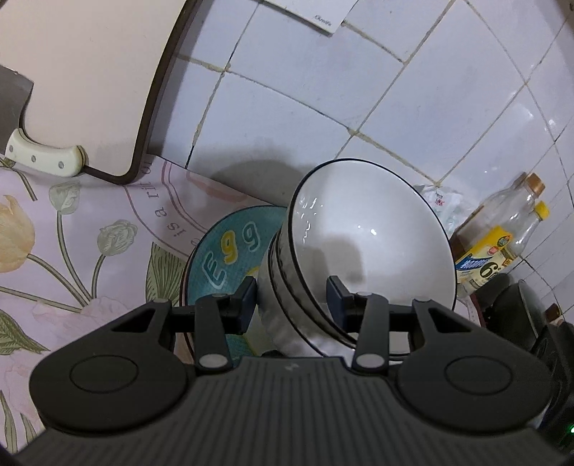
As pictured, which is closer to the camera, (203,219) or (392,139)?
(203,219)

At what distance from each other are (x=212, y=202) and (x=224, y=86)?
0.400 feet

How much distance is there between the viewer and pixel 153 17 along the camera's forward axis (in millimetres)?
144

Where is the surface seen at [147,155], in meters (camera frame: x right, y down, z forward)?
(-0.158, -0.075, 0.263)

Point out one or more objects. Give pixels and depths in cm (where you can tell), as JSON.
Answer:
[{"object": "dark pot", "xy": [520, 308]}, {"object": "top bowl", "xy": [358, 229], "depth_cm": 18.4}, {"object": "teal plate", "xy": [229, 244], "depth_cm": 21.3}, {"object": "cleaver", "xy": [43, 157]}, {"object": "pale cutting board", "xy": [89, 72], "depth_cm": 15.7}]

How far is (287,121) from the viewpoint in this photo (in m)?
0.264

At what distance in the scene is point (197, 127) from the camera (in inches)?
10.37

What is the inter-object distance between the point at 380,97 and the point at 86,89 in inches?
11.36

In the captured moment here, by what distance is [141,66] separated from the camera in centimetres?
16.7

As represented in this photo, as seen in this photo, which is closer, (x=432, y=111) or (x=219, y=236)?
(x=219, y=236)

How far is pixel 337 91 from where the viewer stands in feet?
0.792

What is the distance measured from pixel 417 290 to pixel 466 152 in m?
0.235

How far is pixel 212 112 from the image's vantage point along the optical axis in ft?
0.829

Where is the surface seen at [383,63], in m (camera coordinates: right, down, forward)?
(0.093, -0.156, 0.218)

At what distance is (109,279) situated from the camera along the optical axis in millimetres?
171

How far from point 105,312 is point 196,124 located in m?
0.205

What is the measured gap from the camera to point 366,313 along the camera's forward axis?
0.269 ft

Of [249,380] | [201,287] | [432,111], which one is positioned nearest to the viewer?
[249,380]
